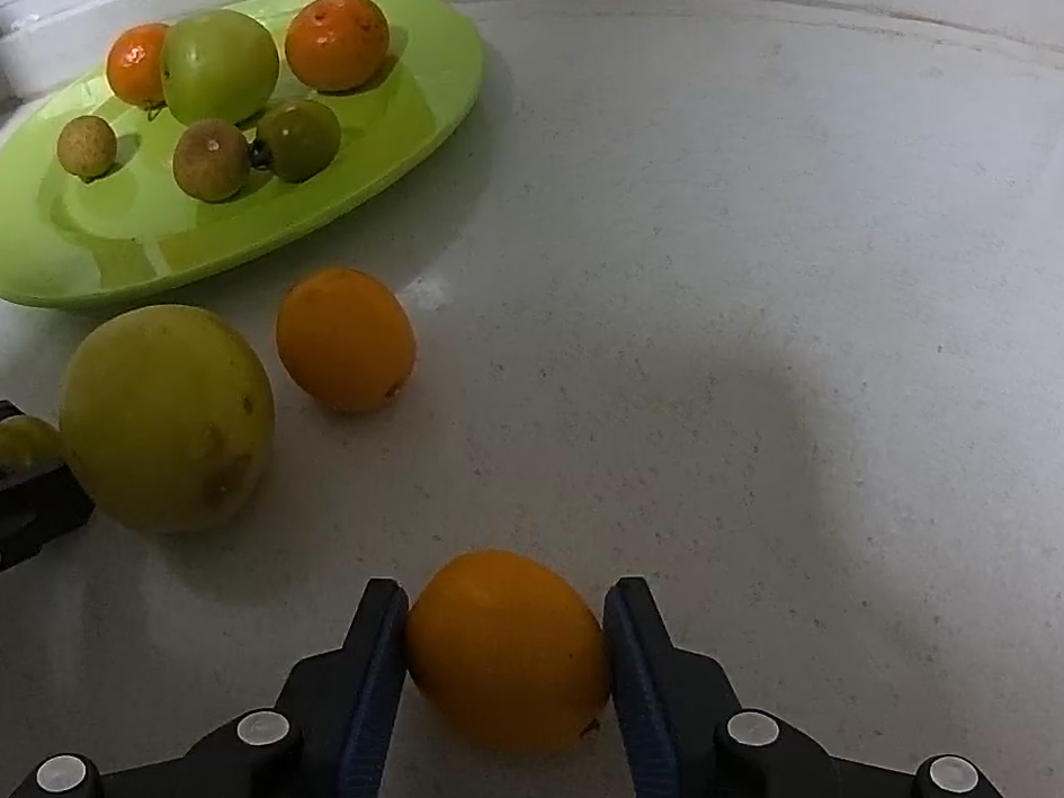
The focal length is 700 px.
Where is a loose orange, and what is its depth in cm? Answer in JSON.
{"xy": [346, 339], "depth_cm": 15.3}
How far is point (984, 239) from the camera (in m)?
0.200
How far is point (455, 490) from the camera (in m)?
0.156
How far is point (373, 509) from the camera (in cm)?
15.5
